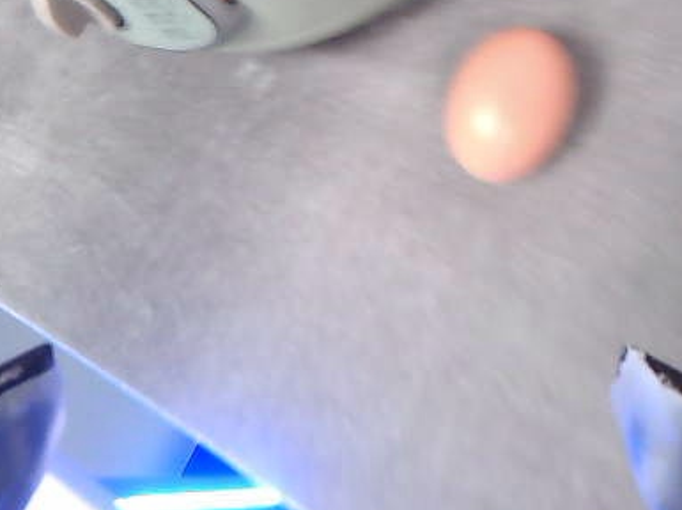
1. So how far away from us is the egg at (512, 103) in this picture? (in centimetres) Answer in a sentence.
Looking through the camera, the egg at (512, 103) is about 29 cm away.
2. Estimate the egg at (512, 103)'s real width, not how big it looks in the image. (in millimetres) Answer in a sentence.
The true width of the egg at (512, 103) is 48 mm.
